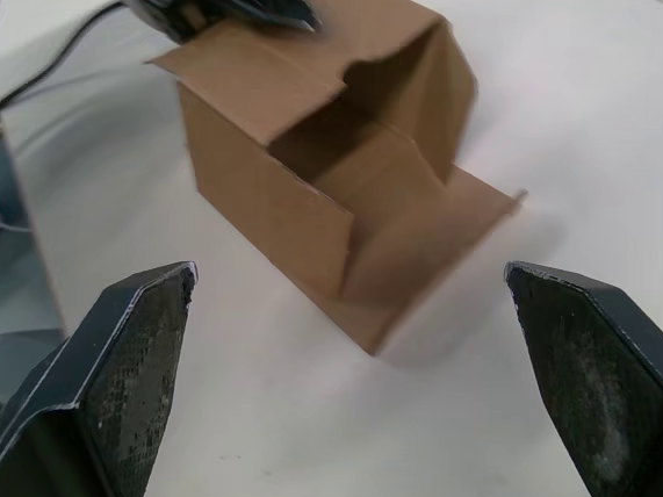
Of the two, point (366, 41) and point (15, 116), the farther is point (15, 116).
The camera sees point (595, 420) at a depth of 7.2 cm.
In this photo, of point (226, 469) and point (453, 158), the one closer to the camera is point (226, 469).
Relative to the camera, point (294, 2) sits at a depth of 18.8 cm.
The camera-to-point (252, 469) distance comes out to 16.8 cm.
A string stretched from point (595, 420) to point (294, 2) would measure 18.3 cm.
